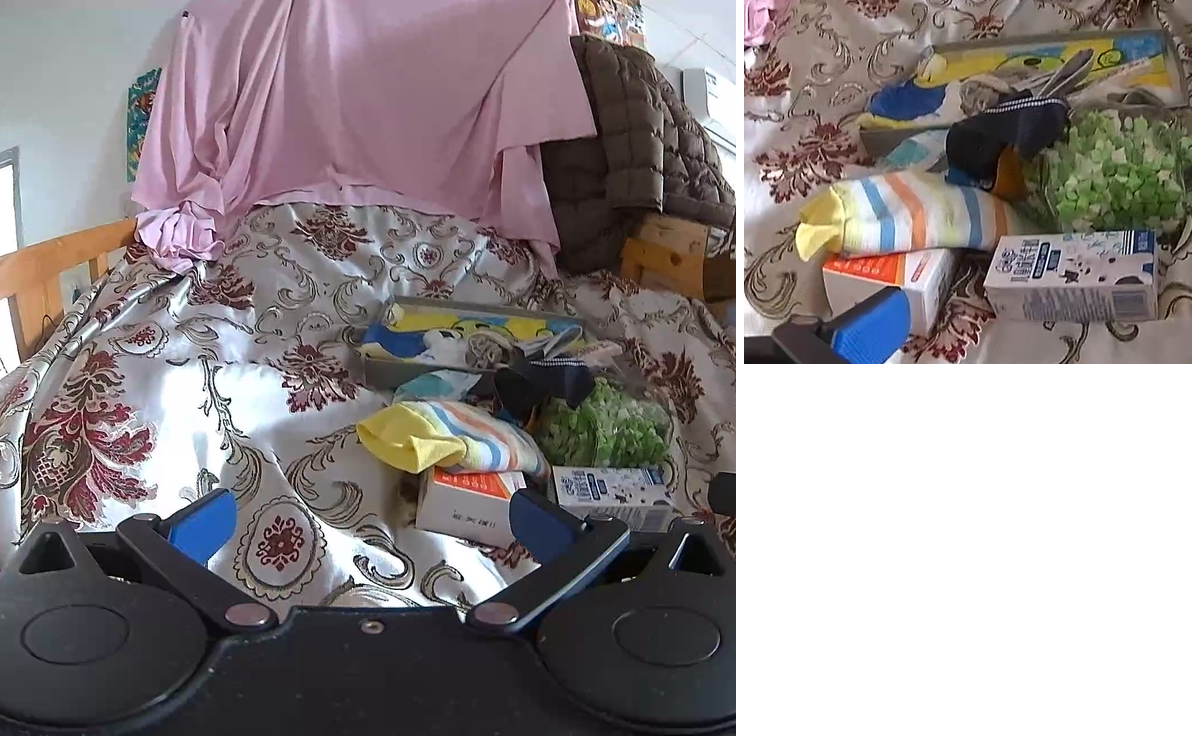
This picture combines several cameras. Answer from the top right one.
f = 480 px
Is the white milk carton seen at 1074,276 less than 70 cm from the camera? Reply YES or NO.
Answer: YES
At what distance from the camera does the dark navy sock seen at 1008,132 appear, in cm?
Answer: 37.7
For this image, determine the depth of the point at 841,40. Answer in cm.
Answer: 75.9
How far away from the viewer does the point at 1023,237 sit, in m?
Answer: 0.351
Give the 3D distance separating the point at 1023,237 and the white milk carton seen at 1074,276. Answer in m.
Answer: 0.058
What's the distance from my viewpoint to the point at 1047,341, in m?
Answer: 0.304
